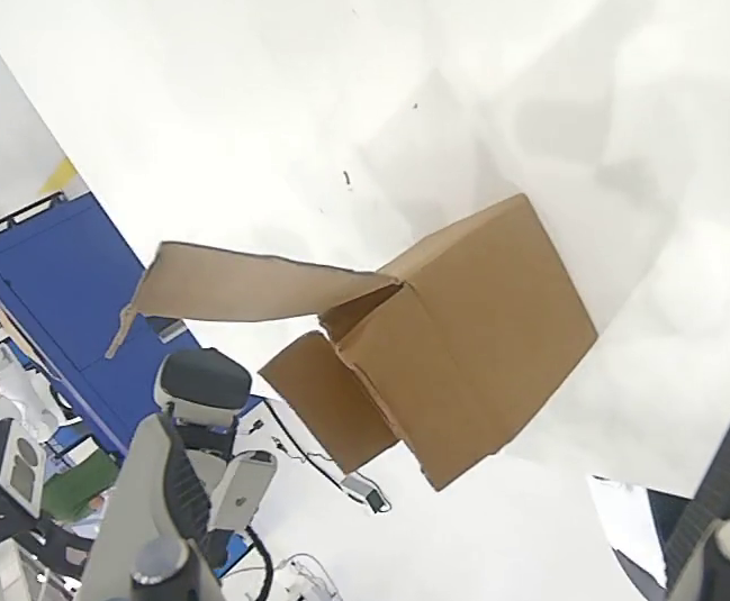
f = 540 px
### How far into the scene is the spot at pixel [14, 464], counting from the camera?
The depth is 288 mm.

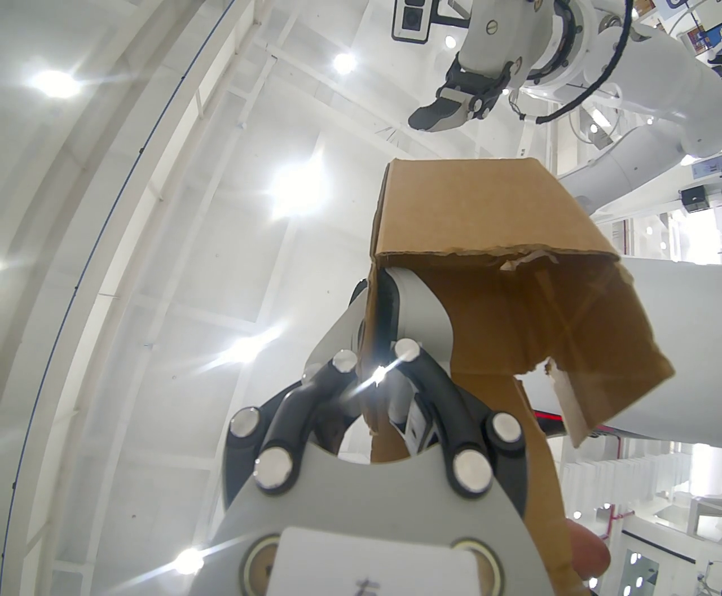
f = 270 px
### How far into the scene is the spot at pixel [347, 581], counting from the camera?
The depth is 42 mm.

